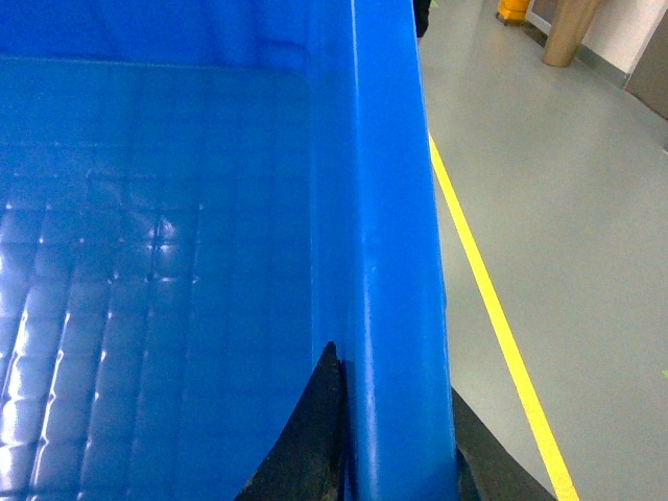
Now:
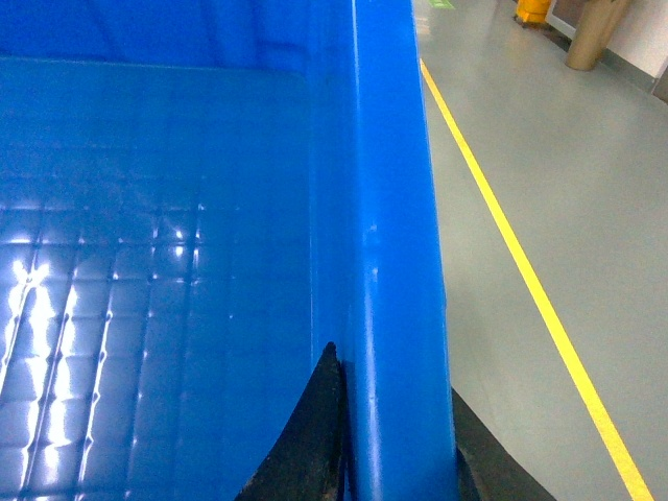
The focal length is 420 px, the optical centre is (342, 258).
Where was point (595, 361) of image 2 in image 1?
[559, 342]
